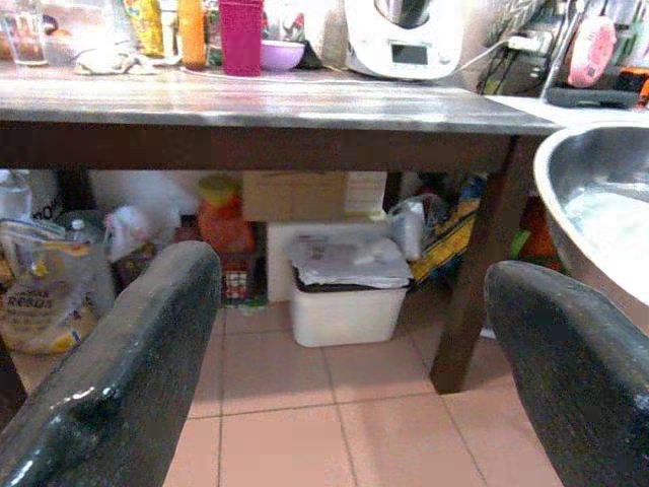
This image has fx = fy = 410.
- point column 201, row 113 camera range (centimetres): 57.2
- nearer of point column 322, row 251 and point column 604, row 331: point column 604, row 331
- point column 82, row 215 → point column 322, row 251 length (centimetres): 69.3
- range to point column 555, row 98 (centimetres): 92.1
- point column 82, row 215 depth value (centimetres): 116.0
